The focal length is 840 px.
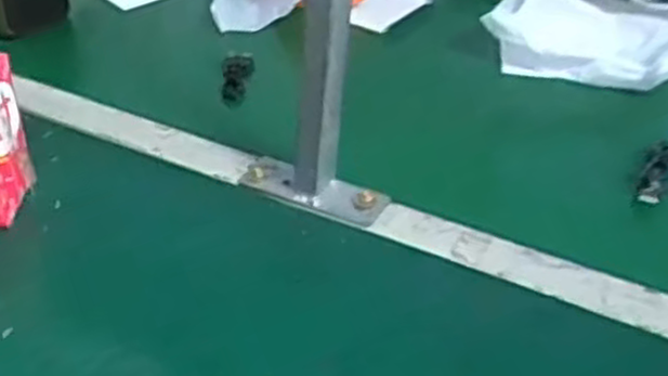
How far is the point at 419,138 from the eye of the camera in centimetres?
111.6

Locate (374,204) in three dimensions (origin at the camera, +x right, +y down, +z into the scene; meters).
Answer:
(0.028, 0.012, 0.609)

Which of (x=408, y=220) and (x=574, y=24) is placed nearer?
(x=408, y=220)

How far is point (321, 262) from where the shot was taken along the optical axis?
558 mm

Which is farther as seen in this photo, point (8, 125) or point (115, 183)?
point (115, 183)

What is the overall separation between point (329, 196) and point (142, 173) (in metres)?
0.15

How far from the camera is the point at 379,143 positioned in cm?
116.4

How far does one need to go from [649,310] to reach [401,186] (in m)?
0.67

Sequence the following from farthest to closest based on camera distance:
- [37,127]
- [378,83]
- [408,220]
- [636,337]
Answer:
[378,83]
[37,127]
[408,220]
[636,337]

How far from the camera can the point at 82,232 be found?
58.5 cm

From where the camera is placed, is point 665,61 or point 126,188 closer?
point 126,188

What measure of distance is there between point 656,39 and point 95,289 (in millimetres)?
572

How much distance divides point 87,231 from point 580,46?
19.85 inches

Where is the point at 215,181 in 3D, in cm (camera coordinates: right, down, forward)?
(-9.1, -0.5, 63.8)

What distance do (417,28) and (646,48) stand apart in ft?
0.97

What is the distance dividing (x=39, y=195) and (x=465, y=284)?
318mm

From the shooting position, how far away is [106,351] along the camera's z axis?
0.49m

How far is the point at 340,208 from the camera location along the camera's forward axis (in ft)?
2.00

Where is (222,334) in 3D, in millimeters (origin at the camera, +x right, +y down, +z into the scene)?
(-69, 90, 507)

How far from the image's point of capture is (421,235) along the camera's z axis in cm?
59.8

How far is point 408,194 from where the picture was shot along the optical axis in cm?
118.8

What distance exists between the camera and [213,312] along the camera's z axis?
525mm

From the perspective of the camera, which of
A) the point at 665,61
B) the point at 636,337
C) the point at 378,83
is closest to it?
the point at 636,337
